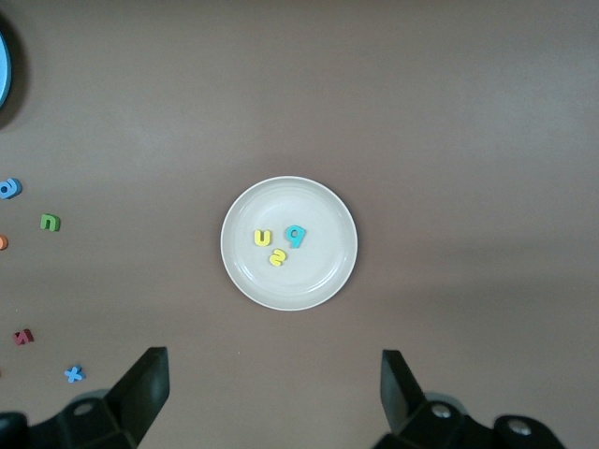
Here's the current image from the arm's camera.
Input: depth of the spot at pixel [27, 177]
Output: 55.8 cm
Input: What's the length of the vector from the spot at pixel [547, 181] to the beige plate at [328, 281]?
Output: 34.7 cm
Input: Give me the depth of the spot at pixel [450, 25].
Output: 49.7 cm
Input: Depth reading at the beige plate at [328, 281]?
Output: 54.2 cm
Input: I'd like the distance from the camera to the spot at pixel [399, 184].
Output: 52.9 cm
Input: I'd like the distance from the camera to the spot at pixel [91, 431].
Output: 9.6 cm
